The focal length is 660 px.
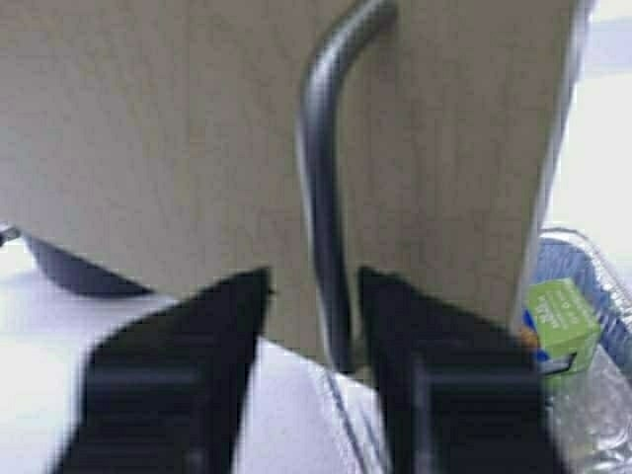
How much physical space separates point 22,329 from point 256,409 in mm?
271

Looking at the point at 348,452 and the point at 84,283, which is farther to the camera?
the point at 84,283

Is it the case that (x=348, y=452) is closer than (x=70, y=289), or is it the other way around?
(x=348, y=452)

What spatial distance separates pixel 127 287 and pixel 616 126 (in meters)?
0.611

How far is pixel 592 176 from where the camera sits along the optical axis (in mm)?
751

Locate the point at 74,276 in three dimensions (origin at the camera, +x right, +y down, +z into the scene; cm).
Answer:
(-24.7, 2.3, 66.1)

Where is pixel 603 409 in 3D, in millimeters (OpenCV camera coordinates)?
(241, 132, 553)

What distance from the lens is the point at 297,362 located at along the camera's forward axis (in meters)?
0.611

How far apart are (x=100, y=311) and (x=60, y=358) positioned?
6.3cm

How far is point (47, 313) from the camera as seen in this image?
0.682m

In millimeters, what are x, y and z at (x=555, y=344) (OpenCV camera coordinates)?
(195, 74, 537)

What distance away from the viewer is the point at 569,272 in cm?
60.9

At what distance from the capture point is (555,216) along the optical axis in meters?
0.712

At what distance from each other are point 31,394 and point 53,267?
4.95 inches

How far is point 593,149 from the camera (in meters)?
0.782

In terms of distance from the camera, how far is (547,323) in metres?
0.548

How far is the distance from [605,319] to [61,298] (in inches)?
21.21

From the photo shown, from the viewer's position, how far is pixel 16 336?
0.664 meters

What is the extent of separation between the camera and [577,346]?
21.12 inches

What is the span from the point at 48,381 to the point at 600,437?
1.632 feet
